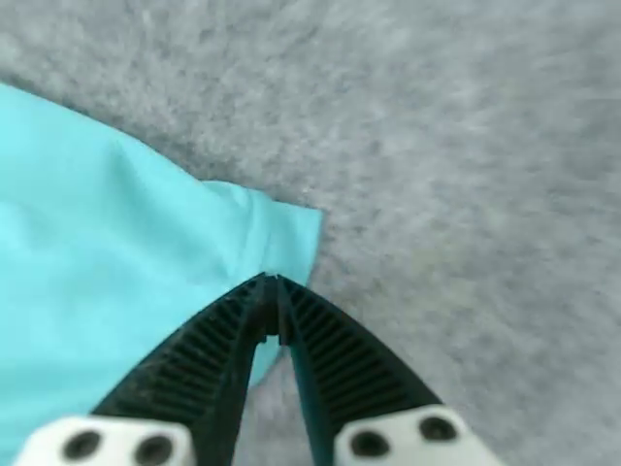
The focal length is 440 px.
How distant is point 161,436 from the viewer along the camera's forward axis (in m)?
0.074

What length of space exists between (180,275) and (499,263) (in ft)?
0.346

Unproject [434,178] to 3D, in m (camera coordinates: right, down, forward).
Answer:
(0.041, -0.016, 0.140)

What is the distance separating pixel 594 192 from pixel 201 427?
14.1cm

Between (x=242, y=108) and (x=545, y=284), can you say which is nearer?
(x=242, y=108)

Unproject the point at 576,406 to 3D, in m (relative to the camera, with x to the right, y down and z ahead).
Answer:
(0.107, 0.071, 0.174)

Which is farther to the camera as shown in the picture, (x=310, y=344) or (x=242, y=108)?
(x=242, y=108)

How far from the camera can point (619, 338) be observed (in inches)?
6.53

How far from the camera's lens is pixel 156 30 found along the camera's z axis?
11.9 centimetres

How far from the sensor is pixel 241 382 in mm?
104

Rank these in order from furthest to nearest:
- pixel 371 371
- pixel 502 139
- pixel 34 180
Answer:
1. pixel 502 139
2. pixel 34 180
3. pixel 371 371

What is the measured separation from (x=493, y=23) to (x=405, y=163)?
0.046 metres

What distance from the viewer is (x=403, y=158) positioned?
0.137 metres

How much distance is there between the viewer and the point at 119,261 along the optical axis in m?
0.127

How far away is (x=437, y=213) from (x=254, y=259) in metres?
0.061

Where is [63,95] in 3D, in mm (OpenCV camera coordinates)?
(-67, -36, 122)

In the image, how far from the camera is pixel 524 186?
0.144 m

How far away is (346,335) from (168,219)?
0.060m

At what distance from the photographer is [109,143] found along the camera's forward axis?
0.386ft

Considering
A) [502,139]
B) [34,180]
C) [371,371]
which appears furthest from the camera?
[502,139]

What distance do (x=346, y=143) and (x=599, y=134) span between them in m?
0.081

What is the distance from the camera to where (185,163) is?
0.130 metres

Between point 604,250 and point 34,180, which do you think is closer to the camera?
point 34,180
